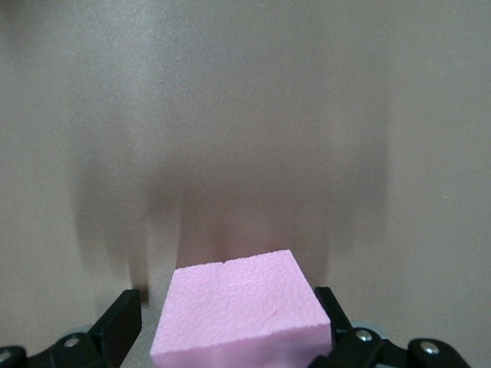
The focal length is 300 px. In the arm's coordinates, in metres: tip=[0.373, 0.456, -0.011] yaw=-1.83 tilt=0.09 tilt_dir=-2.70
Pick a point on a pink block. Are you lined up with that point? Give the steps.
Pink block: at (239, 310)
Spot straight below the gripper: (227, 293)
Offset right in the image ~ 0.006 m
Offset up in the image ~ 0.021 m (as if seen from straight overhead; perspective puts the point's pixel below the landing spot)
Image right, in the arm's axes = (cos(yaw), sin(yaw)) = (cos(-1.83), sin(-1.83)) = (-0.256, -0.967)
Image up, in the arm's axes = (-sin(yaw), cos(yaw)) = (0.967, -0.256)
Move = offset right * image right + offset up * image up = 0.006 * (-0.256, -0.967) + 0.021 * (0.967, -0.256) = (0.019, -0.011) m
Target = tip + move = (0.373, 0.456) + (0.019, -0.011) = (0.392, 0.445) m
Length of the move = sqrt(0.019**2 + (-0.011)**2) = 0.022 m
Lined up (within 0.02 m)? 0.022 >= 0.02, so no
